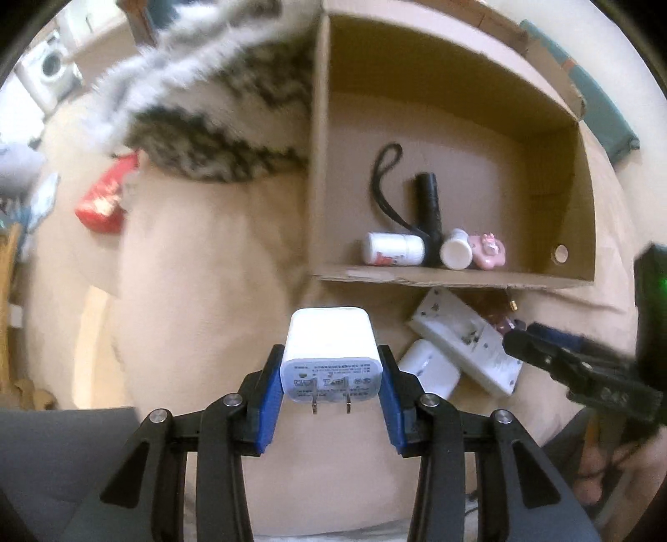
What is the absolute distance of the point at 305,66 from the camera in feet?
0.565

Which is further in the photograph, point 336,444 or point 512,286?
point 336,444

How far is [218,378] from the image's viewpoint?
17.7cm

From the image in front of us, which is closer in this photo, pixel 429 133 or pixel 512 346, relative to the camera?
pixel 512 346

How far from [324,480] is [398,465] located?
0.065 m

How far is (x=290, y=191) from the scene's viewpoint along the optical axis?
22.0 cm

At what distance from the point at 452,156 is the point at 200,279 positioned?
0.883 ft

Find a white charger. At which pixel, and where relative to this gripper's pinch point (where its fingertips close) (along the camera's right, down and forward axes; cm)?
[332,355], offset (0.1, -0.7, -3.2)

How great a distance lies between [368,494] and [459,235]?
0.240m

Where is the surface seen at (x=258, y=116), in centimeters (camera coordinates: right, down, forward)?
(-6.0, -13.9, 17.5)

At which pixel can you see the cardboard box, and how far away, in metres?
[417, 280], 0.128 metres

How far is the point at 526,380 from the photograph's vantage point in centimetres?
21.1

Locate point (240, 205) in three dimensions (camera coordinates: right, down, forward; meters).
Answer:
(-0.080, -0.069, 0.211)

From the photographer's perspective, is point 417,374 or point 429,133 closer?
point 417,374

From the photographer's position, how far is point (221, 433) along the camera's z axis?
60 millimetres

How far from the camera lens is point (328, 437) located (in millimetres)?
177

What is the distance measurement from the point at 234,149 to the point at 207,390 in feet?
0.674

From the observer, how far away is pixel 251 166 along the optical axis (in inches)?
8.41

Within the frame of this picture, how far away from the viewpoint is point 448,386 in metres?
0.184
